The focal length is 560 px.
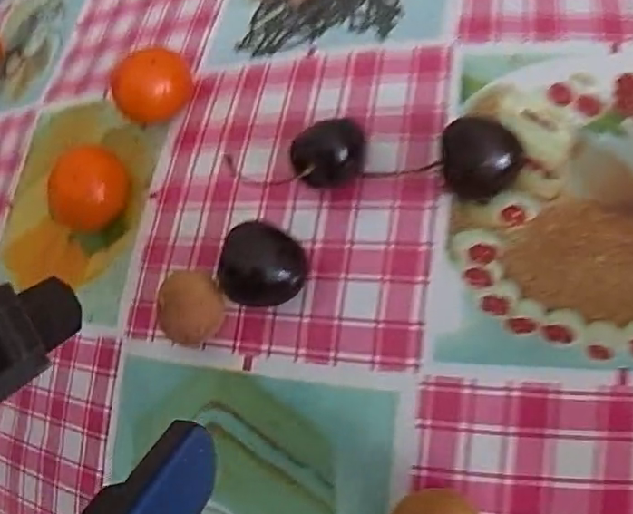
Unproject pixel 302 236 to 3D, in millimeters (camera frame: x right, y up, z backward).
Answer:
(-5, 7, -199)

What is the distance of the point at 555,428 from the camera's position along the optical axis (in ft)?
0.473

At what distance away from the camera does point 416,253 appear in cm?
17.9

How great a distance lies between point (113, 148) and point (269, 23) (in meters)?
0.096

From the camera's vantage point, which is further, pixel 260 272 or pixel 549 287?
pixel 260 272

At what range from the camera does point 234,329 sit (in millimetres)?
198

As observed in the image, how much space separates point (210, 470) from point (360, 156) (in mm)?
113

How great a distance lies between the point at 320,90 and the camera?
0.218 meters

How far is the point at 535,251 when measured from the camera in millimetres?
163

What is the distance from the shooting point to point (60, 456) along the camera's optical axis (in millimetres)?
215

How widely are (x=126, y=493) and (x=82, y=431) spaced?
14.6 centimetres

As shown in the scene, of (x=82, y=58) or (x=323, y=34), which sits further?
(x=82, y=58)

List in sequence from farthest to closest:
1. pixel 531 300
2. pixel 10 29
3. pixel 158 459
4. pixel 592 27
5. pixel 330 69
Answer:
pixel 10 29
pixel 330 69
pixel 592 27
pixel 531 300
pixel 158 459

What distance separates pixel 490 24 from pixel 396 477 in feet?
0.554

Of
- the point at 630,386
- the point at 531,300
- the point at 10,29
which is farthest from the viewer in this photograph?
the point at 10,29

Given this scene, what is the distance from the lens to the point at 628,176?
158mm

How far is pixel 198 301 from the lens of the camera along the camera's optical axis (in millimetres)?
185

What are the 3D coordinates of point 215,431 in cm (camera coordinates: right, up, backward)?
(-3.7, -6.0, -18.8)

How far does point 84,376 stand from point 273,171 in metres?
0.118

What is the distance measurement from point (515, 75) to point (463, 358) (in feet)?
0.339

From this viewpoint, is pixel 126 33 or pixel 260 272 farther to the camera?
pixel 126 33

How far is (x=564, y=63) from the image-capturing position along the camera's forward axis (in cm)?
17.9

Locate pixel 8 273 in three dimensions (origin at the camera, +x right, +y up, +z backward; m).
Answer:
(-0.167, -0.008, -0.267)
